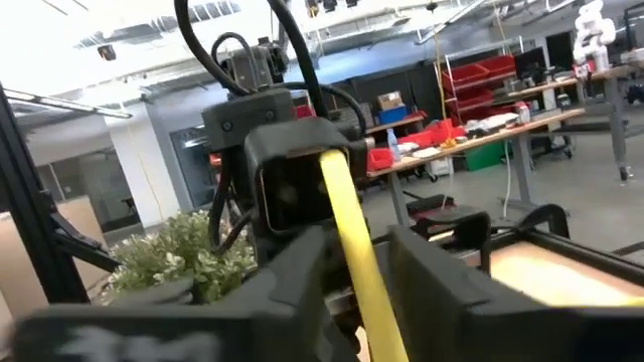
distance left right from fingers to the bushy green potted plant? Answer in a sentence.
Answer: The sideways correction needed to align the end effector with the bushy green potted plant is 18.8 centimeters left.
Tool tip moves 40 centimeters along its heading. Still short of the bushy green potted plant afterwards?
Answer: nope
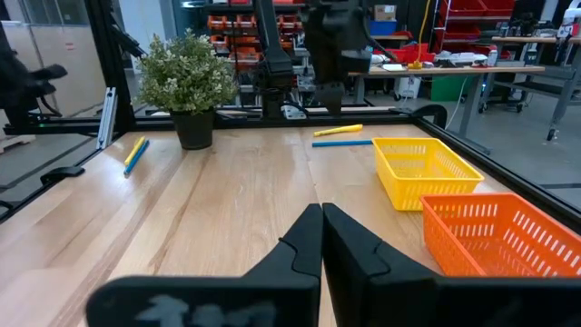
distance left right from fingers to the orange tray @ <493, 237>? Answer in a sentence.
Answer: The sideways correction needed to align the end effector with the orange tray @ <493, 237> is 22.2 centimeters right.
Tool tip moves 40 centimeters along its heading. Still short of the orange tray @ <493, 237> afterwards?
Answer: nope
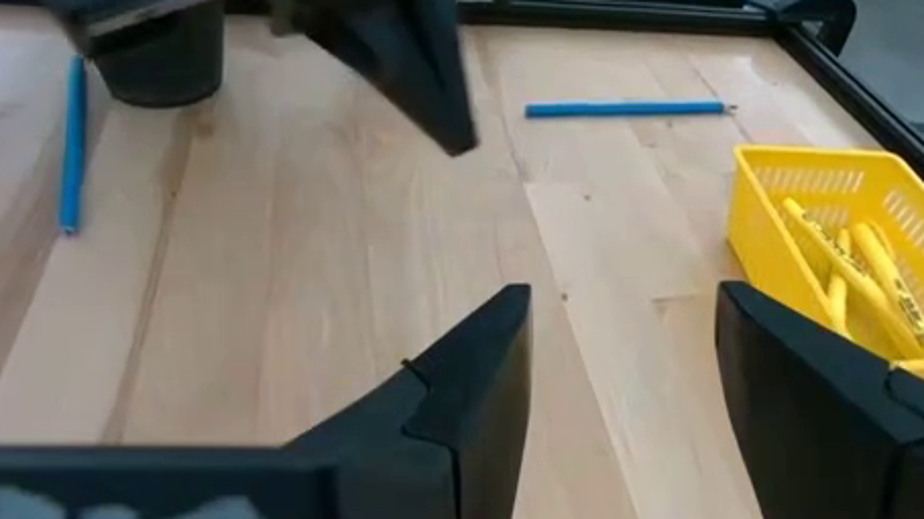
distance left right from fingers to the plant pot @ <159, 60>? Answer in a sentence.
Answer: The sideways correction needed to align the end effector with the plant pot is 23.8 centimeters left.
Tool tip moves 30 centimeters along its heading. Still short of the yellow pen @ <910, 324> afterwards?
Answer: nope
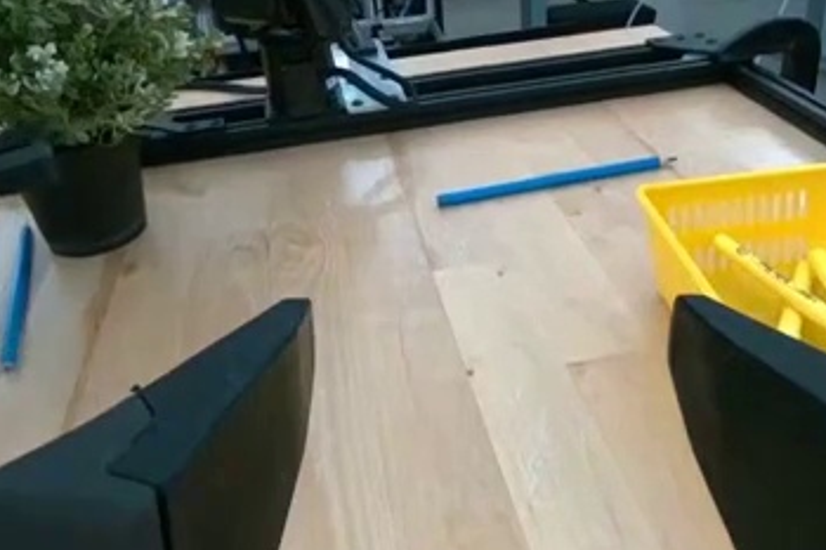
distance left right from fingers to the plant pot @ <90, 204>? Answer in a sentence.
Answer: The sideways correction needed to align the end effector with the plant pot is 21.3 centimeters left.
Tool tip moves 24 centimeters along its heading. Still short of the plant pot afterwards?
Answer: yep
